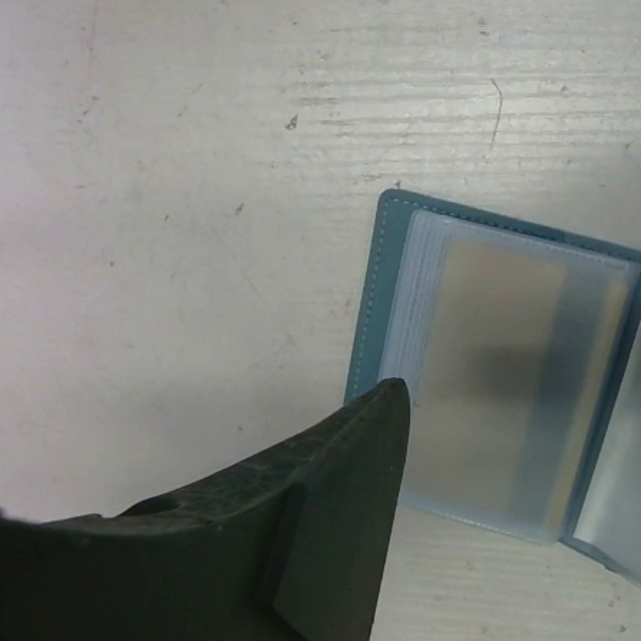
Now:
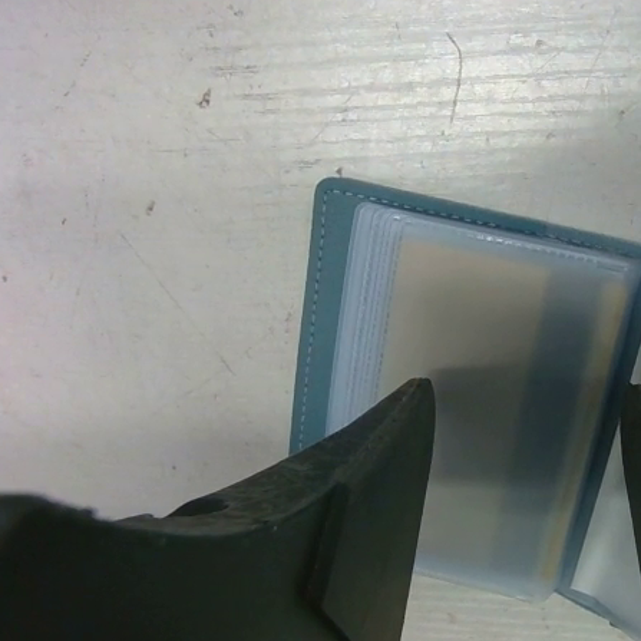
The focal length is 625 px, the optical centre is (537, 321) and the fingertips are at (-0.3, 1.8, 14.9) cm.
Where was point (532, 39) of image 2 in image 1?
[559, 86]
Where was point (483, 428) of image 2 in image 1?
[507, 396]
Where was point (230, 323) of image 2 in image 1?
[298, 306]
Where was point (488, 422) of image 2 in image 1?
[510, 393]
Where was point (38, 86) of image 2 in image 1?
[156, 108]
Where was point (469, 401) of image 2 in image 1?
[497, 374]
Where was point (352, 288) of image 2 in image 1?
[405, 279]
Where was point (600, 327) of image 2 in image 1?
[605, 315]
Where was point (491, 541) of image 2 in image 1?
[506, 494]
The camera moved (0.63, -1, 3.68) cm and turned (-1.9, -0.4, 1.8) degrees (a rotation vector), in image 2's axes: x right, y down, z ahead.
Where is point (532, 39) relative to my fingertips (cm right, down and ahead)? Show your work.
Match in image 1: (559, 86)
Lens distortion: small
Without the rotation = (559, 86) rotated by (1.9, 0.4, -1.8) degrees = (556, 61)
Parallax in x = 556 − 532 = 24 px
Pixels from centre = 556 − 537 = 19 px
Depth = (focal length × move right − pixels from centre × move ahead) ÷ parallax = (625 × 0.63 − 19 × 3.68) ÷ 24 = (393.75 − 69.92) ÷ 24 = 323.83 ÷ 24 = 13.5 cm
Right of the camera = (x − centre x) × depth ÷ focal length = (532 − 537) × 13.5 ÷ 625 = -0.1 cm
Down from the camera = (y − centre y) × depth ÷ focal length = (39 − 321) × 13.5 ÷ 625 = -6.1 cm
Offset = (right, down, depth) − fingertips = (-0.1, -6.1, 13.5) − (-0.3, 1.8, 14.9) = (0.2, -7.9, -1.4) cm
Between the fingers? no
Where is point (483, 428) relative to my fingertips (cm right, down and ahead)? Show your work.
Match in image 1: (507, 396)
Lens distortion: small
Without the rotation = (507, 396) rotated by (1.9, 0.4, -1.8) degrees = (514, 376)
Parallax in y = 376 − 428 = -52 px
Pixels from centre = 376 − 321 = 55 px
Depth = (focal length × move down − pixels from centre × move ahead) ÷ parallax = (625 × (-1) − 55 × 3.68) ÷ (-52) = (-625 − 202.4) ÷ (-52) = -827.4 ÷ (-52) = 15.9 cm
Right of the camera = (x − centre x) × depth ÷ focal length = (483 − 537) × 15.9 ÷ 625 = -1.4 cm
Down from the camera = (y − centre y) × depth ÷ focal length = (428 − 321) × 15.9 ÷ 625 = 2.7 cm
Offset = (right, down, depth) − fingertips = (-1.4, 2.7, 15.9) − (-0.3, 1.8, 14.9) = (-1.1, 0.9, 1.0) cm
Between the fingers? maybe
